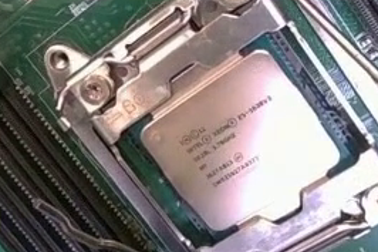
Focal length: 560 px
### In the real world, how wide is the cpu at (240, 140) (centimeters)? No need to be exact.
4 centimeters

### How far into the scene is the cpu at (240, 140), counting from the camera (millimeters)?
151 millimeters

